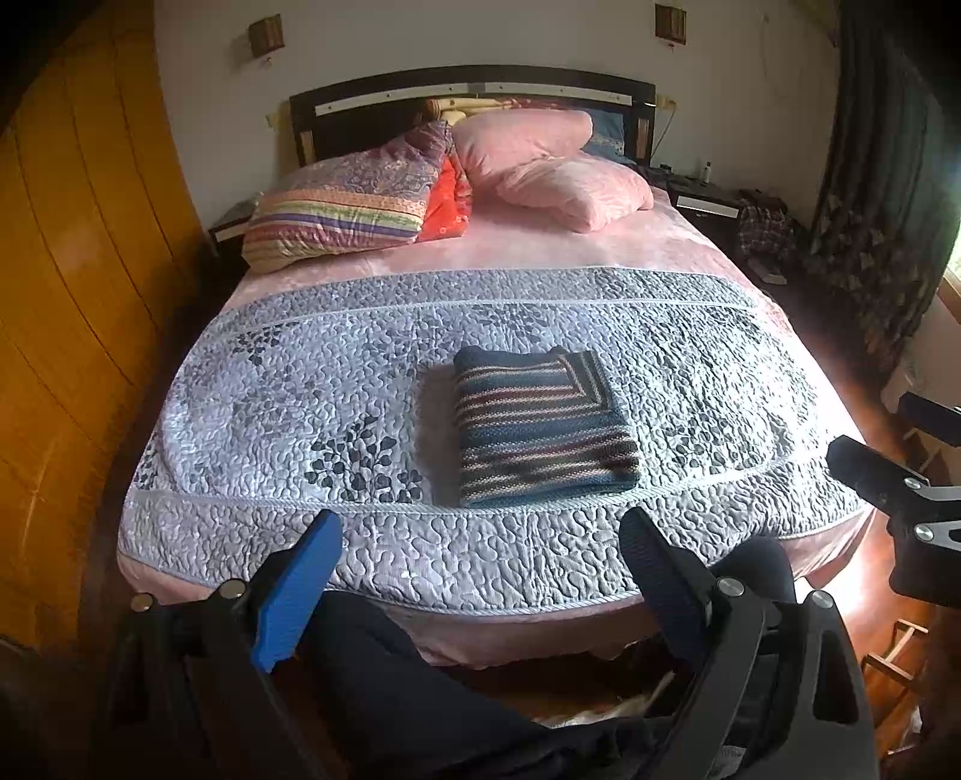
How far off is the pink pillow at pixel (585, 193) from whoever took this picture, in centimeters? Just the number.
97.0
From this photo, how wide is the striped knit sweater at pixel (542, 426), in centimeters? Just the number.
25.2
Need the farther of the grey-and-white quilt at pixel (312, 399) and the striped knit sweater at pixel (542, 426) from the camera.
grey-and-white quilt
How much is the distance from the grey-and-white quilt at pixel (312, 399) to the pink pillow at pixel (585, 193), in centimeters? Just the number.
97.2
